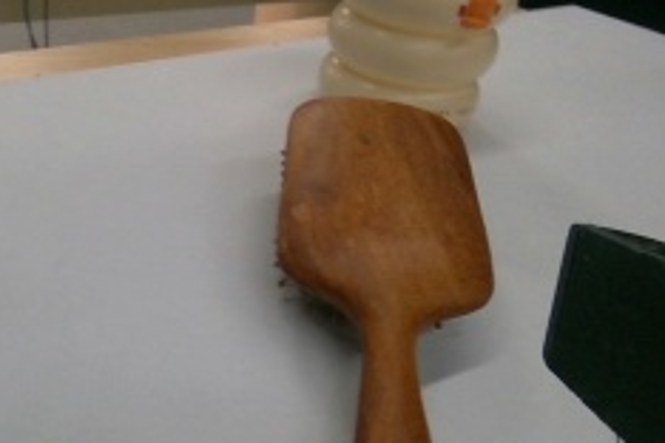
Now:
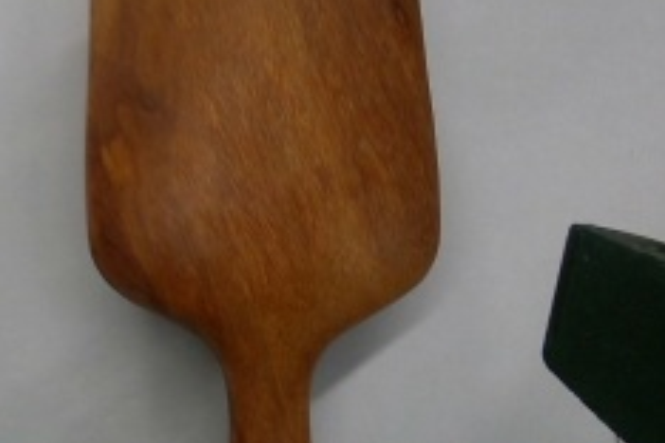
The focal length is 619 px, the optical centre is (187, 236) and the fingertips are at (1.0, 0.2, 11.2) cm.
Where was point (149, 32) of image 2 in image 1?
[323, 163]
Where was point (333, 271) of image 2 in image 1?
[431, 276]
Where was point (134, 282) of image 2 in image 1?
[308, 268]
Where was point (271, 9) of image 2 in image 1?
[392, 161]
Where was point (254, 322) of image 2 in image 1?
[383, 291]
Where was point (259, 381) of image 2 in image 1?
[386, 325]
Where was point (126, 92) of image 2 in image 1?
[308, 185]
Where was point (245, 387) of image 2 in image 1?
[377, 328]
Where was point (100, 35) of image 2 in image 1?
[293, 164]
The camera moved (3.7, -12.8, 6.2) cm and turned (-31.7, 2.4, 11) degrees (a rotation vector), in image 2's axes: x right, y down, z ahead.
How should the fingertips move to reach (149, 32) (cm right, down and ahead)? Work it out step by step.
In image 1: (323, 163)
Lens distortion: small
Without the rotation = (323, 163) rotated by (31.7, -2.4, -11) degrees = (269, -283)
Disparity in y = -283 - 32 = -315 px
Pixels from centre = -283 - 236 = -519 px
Depth = (focal length · move down - pixels from centre · move ahead) / disparity = (619 · (-12.8) - (-519) · 6.2) / (-315) = (-7923.2 - (-3217.8)) / (-315) = -4705.4 / (-315) = 14.9 cm
Right of the camera = (x - centre x) · depth / focal length = (149 - 187) · 14.9 / 619 = -0.9 cm
Down from the camera = (y - centre y) · depth / focal length = (32 - 236) · 14.9 / 619 = -4.9 cm
Offset = (right, down, depth) - fingertips = (-0.9, -4.9, 14.9) - (1.0, 0.2, 11.2) = (-1.9, -5.1, 3.7) cm
Would closing now pinch that exact spot? no
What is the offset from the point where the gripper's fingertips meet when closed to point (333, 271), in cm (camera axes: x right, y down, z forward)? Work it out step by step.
In image 1: (431, 276)
Lens distortion: small
Without the rotation = (431, 276) rotated by (31.7, -2.4, -11) degrees = (403, -144)
Disparity in y = -144 - 271 = -415 px
Pixels from centre = -144 - 236 = -380 px
Depth = (focal length · move down - pixels from centre · move ahead) / disparity = (619 · (-12.8) - (-380) · 6.2) / (-415) = (-7923.2 - (-2356)) / (-415) = -5567.2 / (-415) = 13.4 cm
Right of the camera = (x - centre x) · depth / focal length = (333 - 187) · 13.4 / 619 = 3.2 cm
Down from the camera = (y - centre y) · depth / focal length = (271 - 236) · 13.4 / 619 = 0.8 cm
Offset = (right, down, depth) - fingertips = (3.2, 0.8, 13.4) - (1.0, 0.2, 11.2) = (2.2, 0.6, 2.2) cm
Would closing now pinch that exact spot? no
